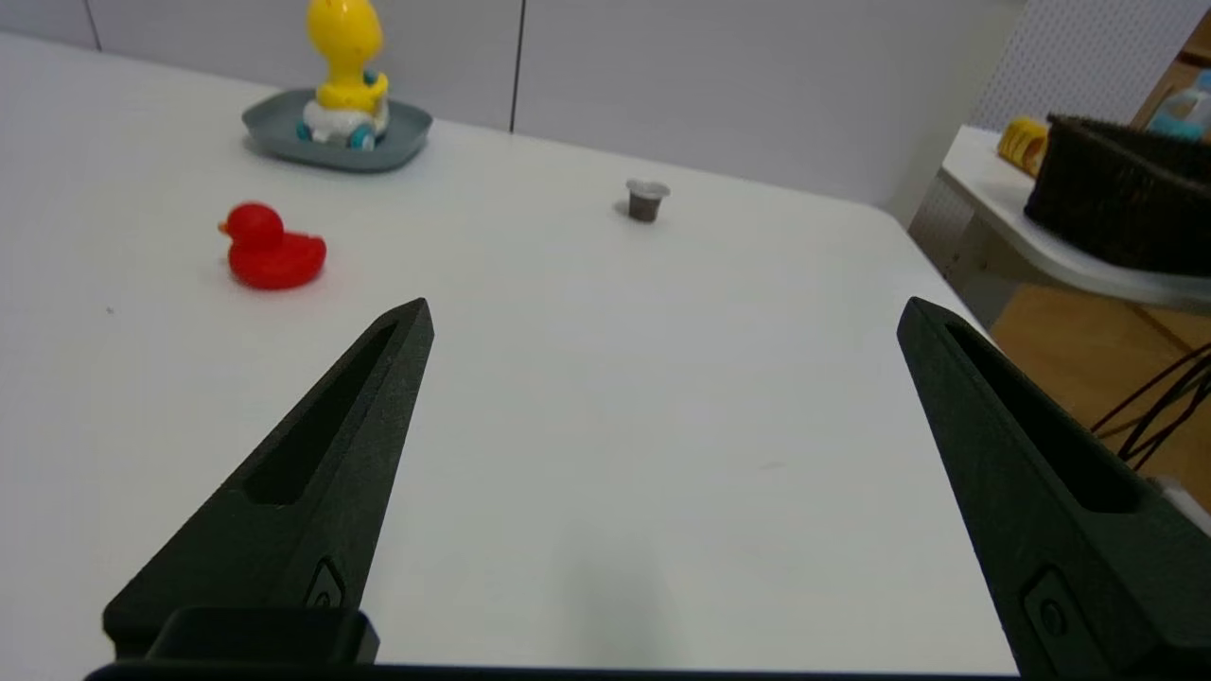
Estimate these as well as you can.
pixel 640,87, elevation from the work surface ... 7 cm
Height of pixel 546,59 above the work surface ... 8 cm
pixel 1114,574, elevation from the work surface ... 16 cm
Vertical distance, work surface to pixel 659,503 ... 0 cm
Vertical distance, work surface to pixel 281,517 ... 15 cm
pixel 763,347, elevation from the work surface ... 0 cm
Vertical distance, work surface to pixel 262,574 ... 15 cm
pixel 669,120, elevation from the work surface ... 4 cm
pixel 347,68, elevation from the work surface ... 7 cm
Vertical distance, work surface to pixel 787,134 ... 5 cm
